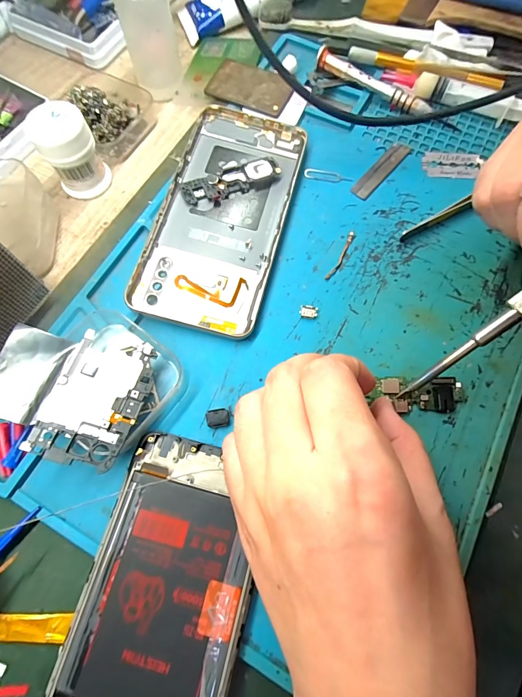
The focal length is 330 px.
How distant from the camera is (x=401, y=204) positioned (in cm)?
22.8

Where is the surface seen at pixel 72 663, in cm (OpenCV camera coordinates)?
(-7.9, 13.3, 12.9)

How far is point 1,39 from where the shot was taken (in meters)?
0.297

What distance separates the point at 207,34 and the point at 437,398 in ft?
1.098

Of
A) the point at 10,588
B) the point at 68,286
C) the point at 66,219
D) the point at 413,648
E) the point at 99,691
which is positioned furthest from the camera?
the point at 66,219

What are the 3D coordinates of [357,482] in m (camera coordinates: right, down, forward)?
(0.030, 0.042, 0.101)

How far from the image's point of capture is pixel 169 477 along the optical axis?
0.161 m

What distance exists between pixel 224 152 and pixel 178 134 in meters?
0.048

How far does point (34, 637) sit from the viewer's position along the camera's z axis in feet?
0.460

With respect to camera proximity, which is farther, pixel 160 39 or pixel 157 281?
pixel 160 39

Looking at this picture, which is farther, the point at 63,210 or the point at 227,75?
the point at 227,75

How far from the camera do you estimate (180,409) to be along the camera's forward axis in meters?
0.178

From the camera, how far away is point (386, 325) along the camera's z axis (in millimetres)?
198

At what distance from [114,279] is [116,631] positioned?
0.183 meters

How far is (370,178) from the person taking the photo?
235 millimetres

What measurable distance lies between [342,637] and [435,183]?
0.259 m

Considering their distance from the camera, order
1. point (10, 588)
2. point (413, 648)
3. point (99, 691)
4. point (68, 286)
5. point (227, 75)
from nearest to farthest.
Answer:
point (413, 648) → point (99, 691) → point (10, 588) → point (68, 286) → point (227, 75)

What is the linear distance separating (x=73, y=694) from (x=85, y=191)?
27.7 cm

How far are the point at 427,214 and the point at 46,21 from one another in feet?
1.098

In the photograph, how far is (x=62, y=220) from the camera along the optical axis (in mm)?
232

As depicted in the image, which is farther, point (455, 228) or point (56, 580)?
point (455, 228)

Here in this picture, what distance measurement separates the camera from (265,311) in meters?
0.201

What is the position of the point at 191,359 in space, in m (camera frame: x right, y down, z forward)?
(-0.040, 0.007, 0.190)
